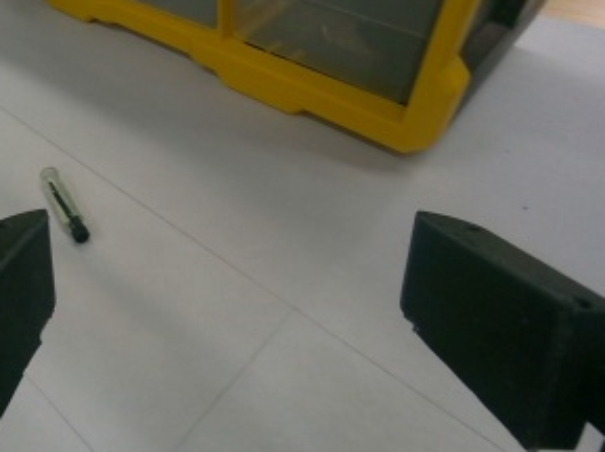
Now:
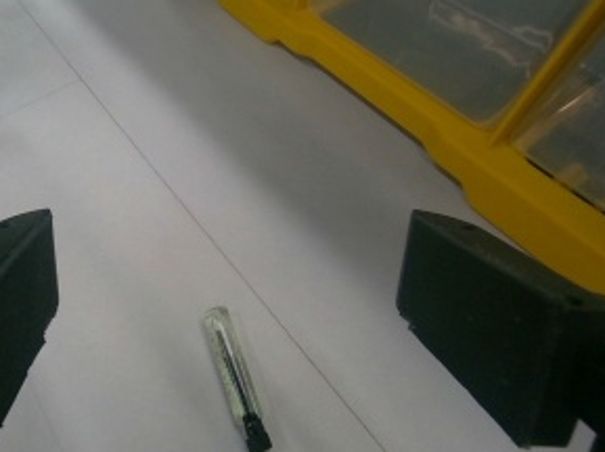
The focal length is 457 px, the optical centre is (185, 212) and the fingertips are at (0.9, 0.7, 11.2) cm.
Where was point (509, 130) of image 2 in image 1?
[227, 25]
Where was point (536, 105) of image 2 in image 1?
[235, 4]
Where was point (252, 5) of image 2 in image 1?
out of view
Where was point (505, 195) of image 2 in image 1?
[239, 68]
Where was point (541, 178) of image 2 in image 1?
[257, 52]
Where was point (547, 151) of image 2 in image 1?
[260, 37]
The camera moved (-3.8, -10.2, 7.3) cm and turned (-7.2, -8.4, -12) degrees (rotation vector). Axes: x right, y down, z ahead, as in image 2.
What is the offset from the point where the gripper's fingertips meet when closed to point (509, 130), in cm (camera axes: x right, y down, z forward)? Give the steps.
Match in image 1: (227, 25)
Lens distortion: small
With the camera's turn undone = (227, 25) rotated by (7.2, 8.4, 12) degrees = (349, -31)
Shift in y = -31 - 130 = -161 px
Pixels from centre = -31 - 212 = -243 px
Depth = (focal length × move down - pixels from centre × move ahead) / shift = (457 × (-10.2) - (-243) × 7.3) / (-161) = (-4661.4 - (-1773.9)) / (-161) = -2887.5 / (-161) = 17.9 cm
Right of the camera ≈ 12.8 cm
Down from the camera ≈ -3.3 cm
Offset = (right, down, depth) - fingertips = (12.8, -3.3, 17.9) - (0.9, 0.7, 11.2) = (11.9, -4.0, 6.7) cm
Would the fingertips close on that exact spot? no
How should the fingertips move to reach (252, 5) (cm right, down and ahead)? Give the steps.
Match in image 1: out of view, so can't triangulate
Depth by eye ≈ 26.1 cm
Right of the camera ≈ 3.8 cm
Down from the camera ≈ -12.0 cm
Offset = (right, down, depth) - fingertips = (3.8, -12.0, 26.1) - (0.9, 0.7, 11.2) = (2.9, -12.7, 14.9) cm
Would the fingertips close on that exact spot? no
